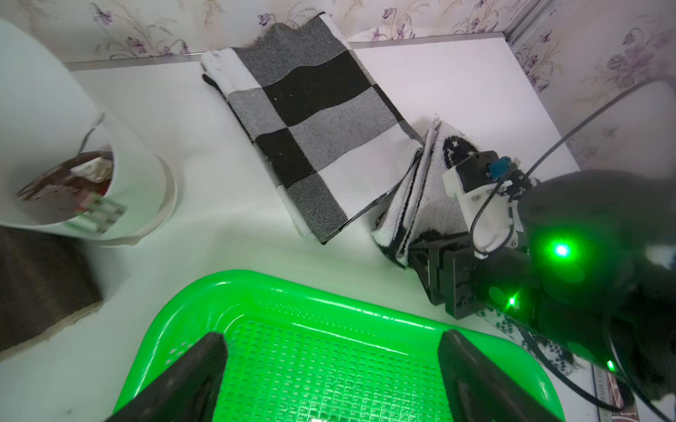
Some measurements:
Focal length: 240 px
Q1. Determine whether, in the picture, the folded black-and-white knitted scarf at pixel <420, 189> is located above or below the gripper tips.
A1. Above.

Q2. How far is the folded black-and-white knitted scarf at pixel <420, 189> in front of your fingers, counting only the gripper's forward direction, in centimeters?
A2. 25.4 centimeters.

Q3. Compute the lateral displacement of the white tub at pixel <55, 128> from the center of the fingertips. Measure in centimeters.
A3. 23.5 centimeters left.

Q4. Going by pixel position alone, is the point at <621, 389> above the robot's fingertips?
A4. No.

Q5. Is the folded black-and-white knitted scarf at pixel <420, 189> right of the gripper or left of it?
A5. Right.

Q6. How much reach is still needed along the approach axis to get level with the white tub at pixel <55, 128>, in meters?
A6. 0.144 meters.

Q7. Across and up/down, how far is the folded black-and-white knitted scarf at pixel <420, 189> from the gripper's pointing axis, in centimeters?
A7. 12.3 centimeters right and 4.4 centimeters down.

